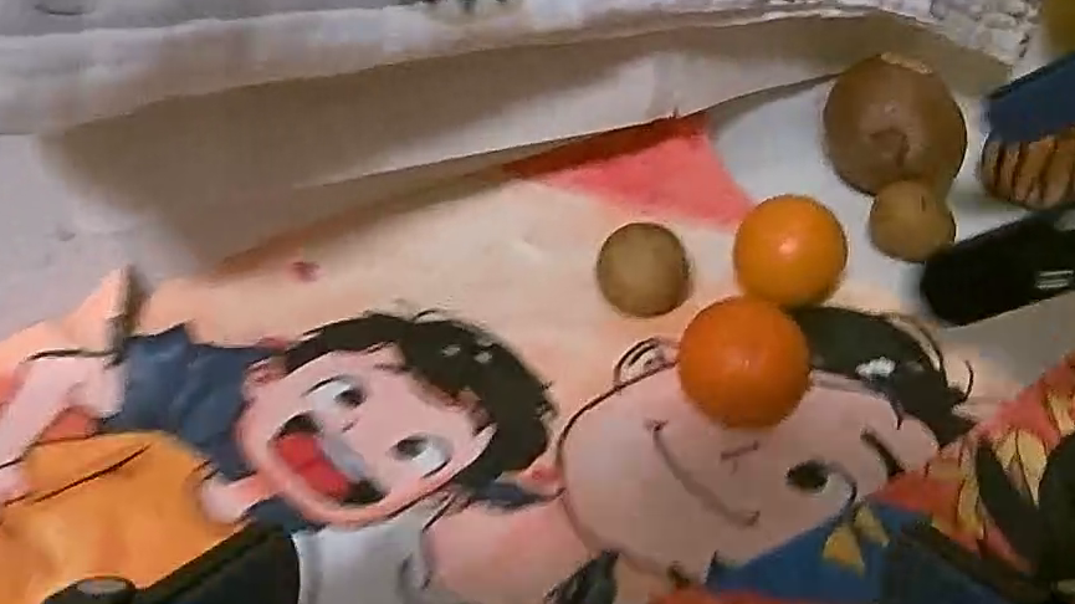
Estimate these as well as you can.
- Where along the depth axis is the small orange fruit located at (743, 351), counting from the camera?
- Approx. 22.2 centimeters
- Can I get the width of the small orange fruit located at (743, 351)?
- Approx. 3.3 centimeters
